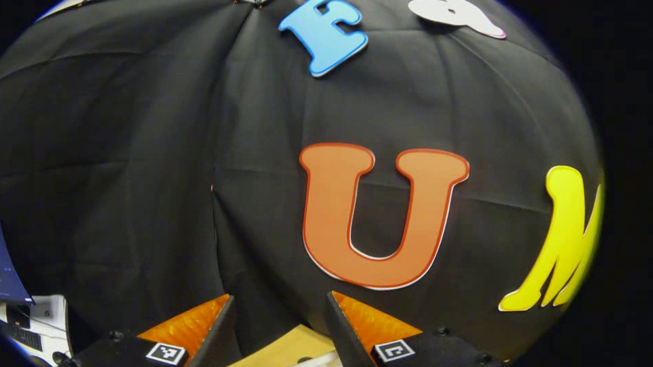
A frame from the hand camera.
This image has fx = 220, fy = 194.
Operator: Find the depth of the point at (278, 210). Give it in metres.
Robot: 0.448 meters
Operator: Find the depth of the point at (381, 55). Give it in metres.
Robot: 0.353 meters
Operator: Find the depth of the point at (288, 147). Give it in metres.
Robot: 0.446 meters
